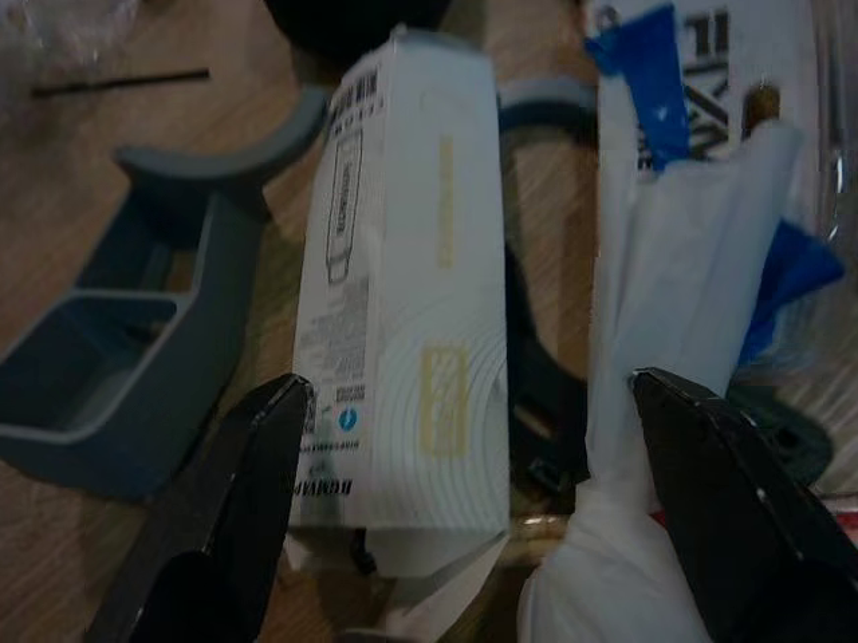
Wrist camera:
> Looking at the white carton, how wide is it in inches?
approximately 2.0 inches
> If I'm looking through this camera, how far away is the white carton in inches?
approximately 4.8 inches
> Compute the norm of the vector from the white tissue wad to the white carton. Answer in inches.
approximately 2.3 inches
